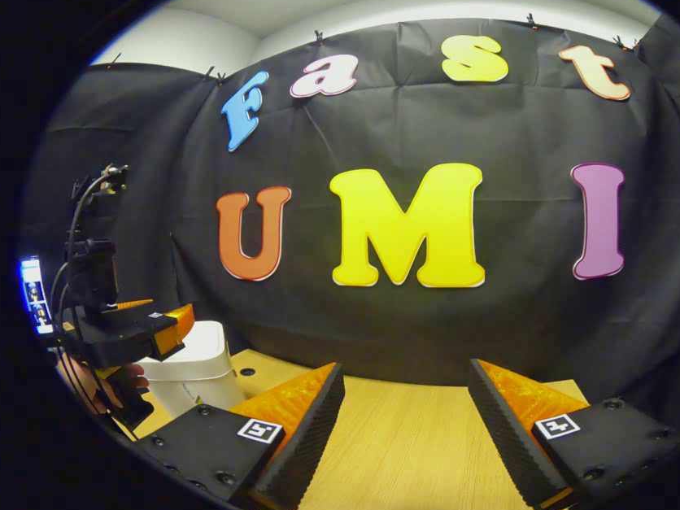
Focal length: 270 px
I need the actual distance from the wooden table located at (404, 438) to the black cloth wall located at (453, 332), not the on-screen one. Use cm. Reply in plain English.
I'd say 31.1cm.
Please report the distance between the lens and the black cloth wall located at (453, 332). Use cm. Reply in plain English.
Close to 53.0cm.
Compared with the wooden table located at (404, 438), is the spot at (357, 317) closer to the camera? True or false?
False
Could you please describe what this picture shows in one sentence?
A fisheye view shows two black and orange gripper fingers over a wooden table, with a white container and another similar device held by a hand on the left, in front of a black cloth decorated with colourful letters spelling "Fast UMI".
how much further back is the spot at (255, 125) compared to the spot at (396, 323)
Use cm. Reply in plain English.
By about 20.2cm.
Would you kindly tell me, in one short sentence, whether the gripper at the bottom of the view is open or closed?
The gripper is open.
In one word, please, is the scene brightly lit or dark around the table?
Bright
